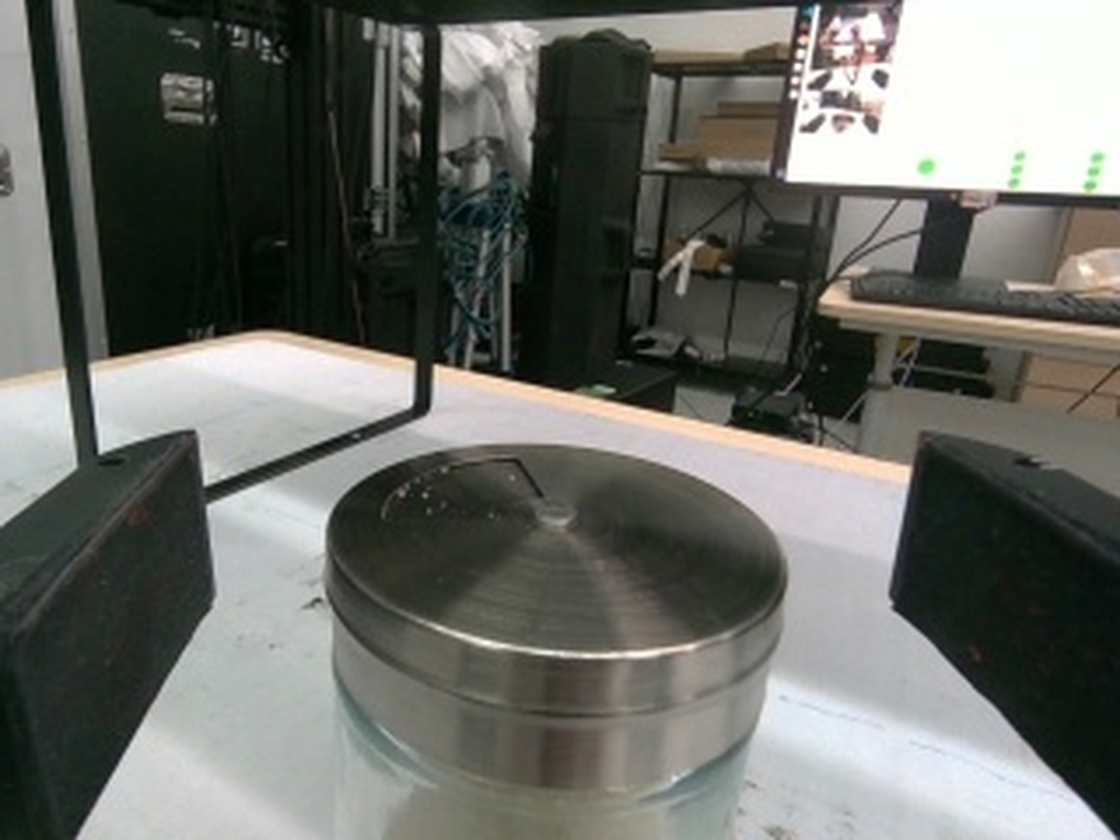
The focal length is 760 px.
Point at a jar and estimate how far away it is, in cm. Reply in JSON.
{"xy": [554, 579], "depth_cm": 7.0}
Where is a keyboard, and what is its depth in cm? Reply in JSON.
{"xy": [957, 295], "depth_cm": 116.9}
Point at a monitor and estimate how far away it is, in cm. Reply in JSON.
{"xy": [1002, 99], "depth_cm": 119.7}
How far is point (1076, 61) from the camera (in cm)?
114.3
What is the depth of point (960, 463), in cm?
8.5
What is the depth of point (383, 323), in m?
1.98
